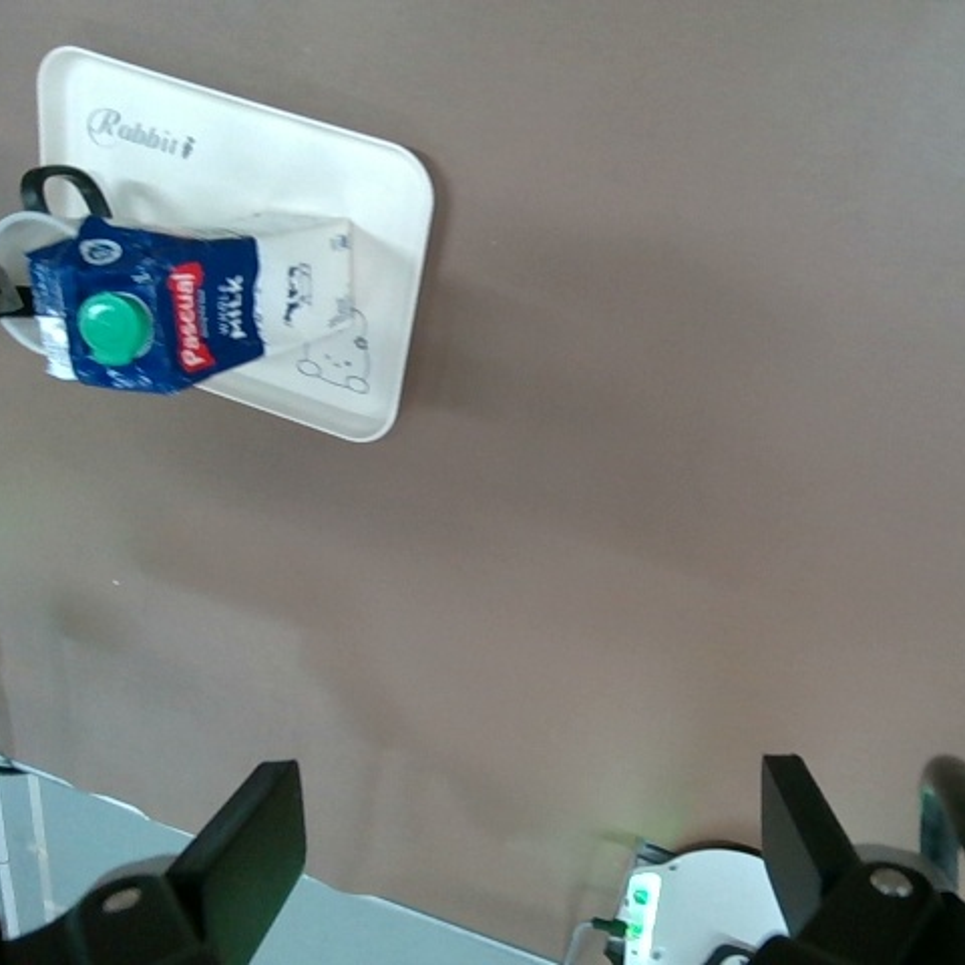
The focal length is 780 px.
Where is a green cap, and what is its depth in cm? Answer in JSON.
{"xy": [117, 330], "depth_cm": 38.7}
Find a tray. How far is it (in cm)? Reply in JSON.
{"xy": [179, 151], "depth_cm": 55.6}
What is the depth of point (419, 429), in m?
0.60
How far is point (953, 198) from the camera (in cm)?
45.7
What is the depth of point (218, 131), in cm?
54.3
